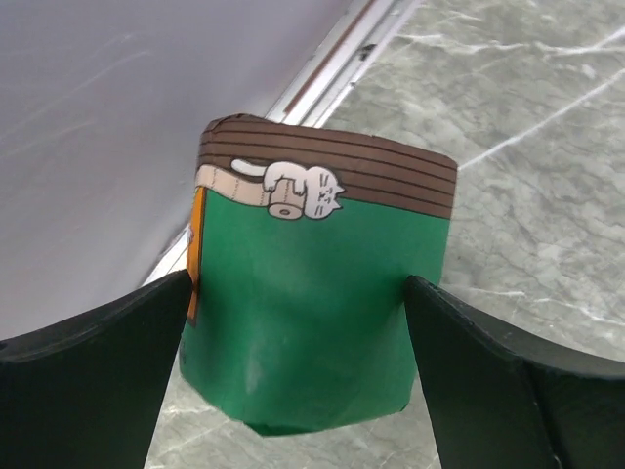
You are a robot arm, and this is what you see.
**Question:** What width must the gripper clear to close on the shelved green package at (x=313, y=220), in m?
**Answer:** 0.082

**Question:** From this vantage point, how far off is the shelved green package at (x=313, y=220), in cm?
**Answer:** 12.7

